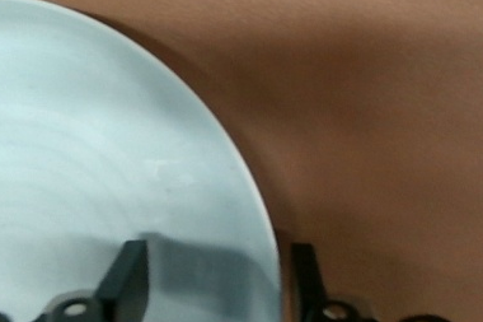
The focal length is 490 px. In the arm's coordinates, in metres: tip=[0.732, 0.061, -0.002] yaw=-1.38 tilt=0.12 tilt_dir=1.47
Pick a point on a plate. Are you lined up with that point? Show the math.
Plate: at (19, 141)
Where the gripper would land: (221, 271)
Error right in the picture ≈ -0.062 m
Error up in the picture ≈ 0.046 m
Picture right, in the arm's axes = (cos(yaw), sin(yaw)) = (cos(-1.38), sin(-1.38)) = (0.190, -0.982)
Picture up, in the arm's axes = (-sin(yaw), cos(yaw)) = (0.982, 0.190)
Move = error right × picture right + error up × picture up = -0.062 × (0.190, -0.982) + 0.046 × (0.982, 0.190) = (0.033, 0.070) m
New position = tip + move = (0.732, 0.061) + (0.033, 0.070) = (0.765, 0.131) m
Distance to move = √(0.033² + 0.070²) = 0.077 m
Lined up (within 0.02 m)? 0.077 ≥ 0.02, so no
